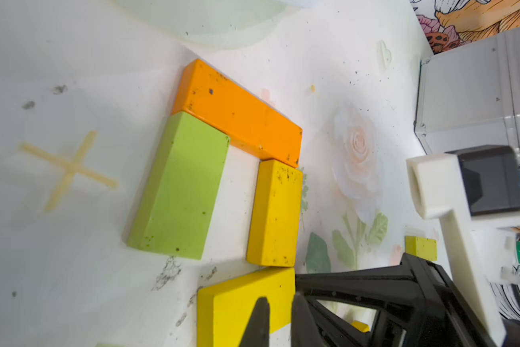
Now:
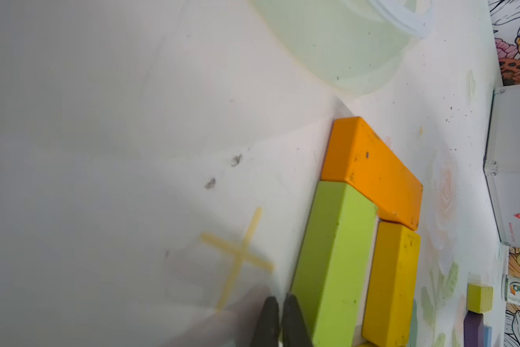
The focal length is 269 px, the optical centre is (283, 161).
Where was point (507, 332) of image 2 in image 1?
hidden
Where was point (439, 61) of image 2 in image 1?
[332, 29]
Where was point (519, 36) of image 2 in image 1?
[437, 10]
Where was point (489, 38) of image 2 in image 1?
[410, 15]
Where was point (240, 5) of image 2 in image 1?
out of view
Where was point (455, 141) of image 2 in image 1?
[367, 103]
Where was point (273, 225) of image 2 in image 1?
[112, 148]
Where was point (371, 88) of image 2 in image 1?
[235, 45]
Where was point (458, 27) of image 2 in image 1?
[359, 2]
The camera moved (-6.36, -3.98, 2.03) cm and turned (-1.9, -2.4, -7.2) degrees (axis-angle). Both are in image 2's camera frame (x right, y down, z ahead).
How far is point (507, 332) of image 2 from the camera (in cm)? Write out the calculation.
Match in image 1: hidden, so can't triangulate
Estimated depth ≈ 64.0 cm
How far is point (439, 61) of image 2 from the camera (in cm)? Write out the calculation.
Match in image 1: (332, 29)
Lens distortion: small, but non-square pixels can throw off triangulation
Estimated depth ≈ 23.7 cm
